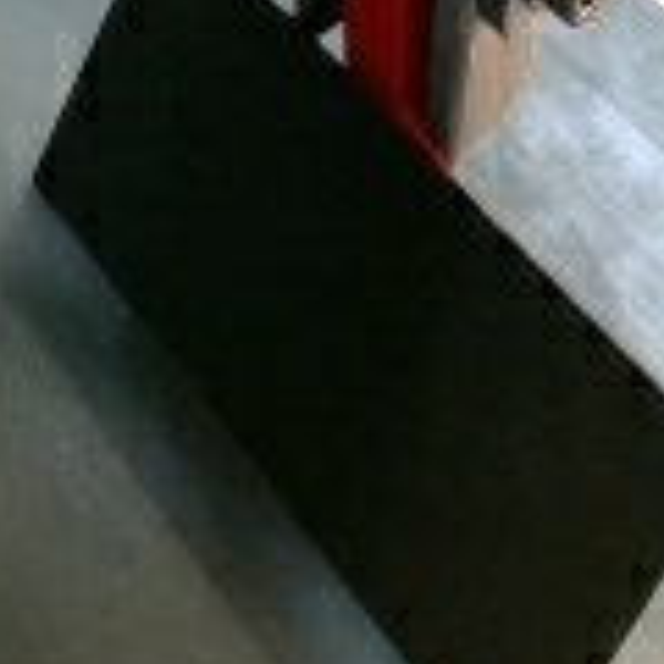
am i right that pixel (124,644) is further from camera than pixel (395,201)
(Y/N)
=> N
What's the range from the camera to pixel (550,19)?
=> 0.439 metres
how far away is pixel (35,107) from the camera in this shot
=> 0.193 metres
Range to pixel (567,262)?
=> 0.377 metres
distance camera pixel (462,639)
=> 0.132 metres
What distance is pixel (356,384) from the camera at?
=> 0.139 metres
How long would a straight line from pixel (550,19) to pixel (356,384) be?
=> 0.344 metres
